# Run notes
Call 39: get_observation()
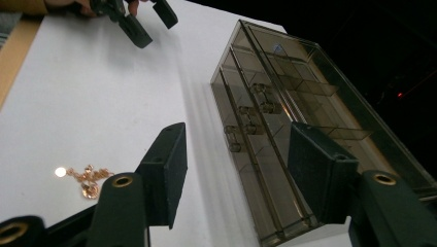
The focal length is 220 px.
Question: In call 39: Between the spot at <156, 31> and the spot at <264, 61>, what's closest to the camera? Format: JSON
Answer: {"estimate": "spot at <264, 61>"}

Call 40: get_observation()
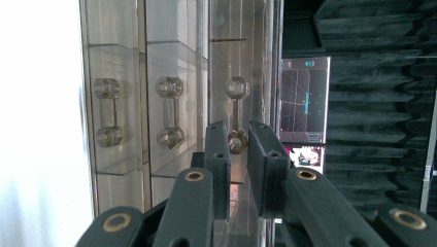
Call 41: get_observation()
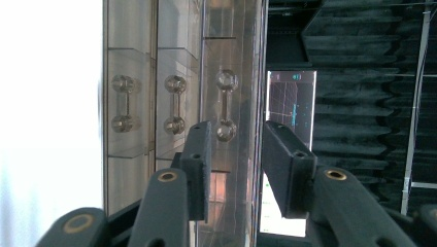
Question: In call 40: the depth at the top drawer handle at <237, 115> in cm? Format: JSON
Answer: {"estimate_cm": 9.5}

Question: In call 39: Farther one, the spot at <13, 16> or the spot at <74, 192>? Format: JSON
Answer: {"estimate": "spot at <13, 16>"}

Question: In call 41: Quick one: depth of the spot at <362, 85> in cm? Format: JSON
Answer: {"estimate_cm": 180.2}

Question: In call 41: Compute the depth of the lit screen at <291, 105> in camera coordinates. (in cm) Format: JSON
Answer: {"estimate_cm": 155.4}

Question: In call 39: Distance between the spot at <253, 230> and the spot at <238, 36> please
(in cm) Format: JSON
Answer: {"estimate_cm": 21.8}

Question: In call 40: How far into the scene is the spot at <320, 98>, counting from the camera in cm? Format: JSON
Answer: {"estimate_cm": 148.3}

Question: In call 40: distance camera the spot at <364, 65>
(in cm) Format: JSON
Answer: {"estimate_cm": 171.4}

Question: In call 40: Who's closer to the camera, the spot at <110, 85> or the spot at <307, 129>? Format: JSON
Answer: {"estimate": "spot at <110, 85>"}

